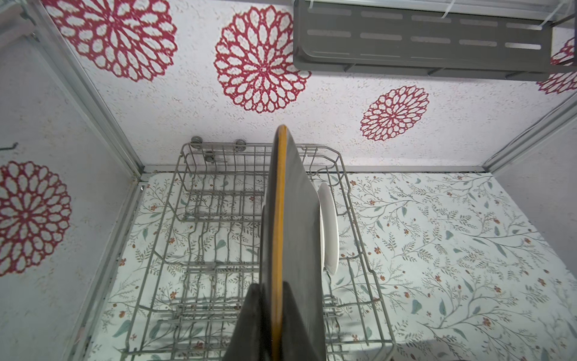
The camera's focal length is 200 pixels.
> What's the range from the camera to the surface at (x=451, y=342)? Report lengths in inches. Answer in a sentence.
The camera is separated from the surface at (x=451, y=342) by 16.2 inches.
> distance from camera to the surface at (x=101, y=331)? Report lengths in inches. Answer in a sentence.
Along the camera's viewing axis, the surface at (x=101, y=331) is 15.2 inches out.
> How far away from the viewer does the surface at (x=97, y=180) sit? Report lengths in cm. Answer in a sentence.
The depth of the surface at (x=97, y=180) is 49.7 centimetres.
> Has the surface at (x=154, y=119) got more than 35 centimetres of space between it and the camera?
Yes
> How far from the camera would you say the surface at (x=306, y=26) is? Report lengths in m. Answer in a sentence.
The range from the camera to the surface at (x=306, y=26) is 0.324 metres.
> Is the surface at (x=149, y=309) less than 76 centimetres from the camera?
Yes
